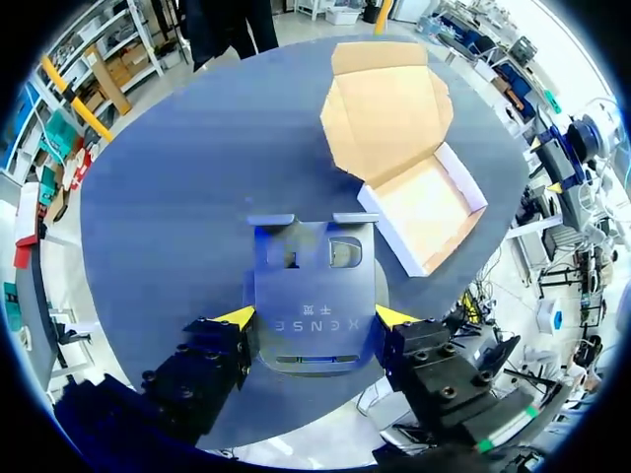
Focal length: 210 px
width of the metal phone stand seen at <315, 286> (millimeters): 61
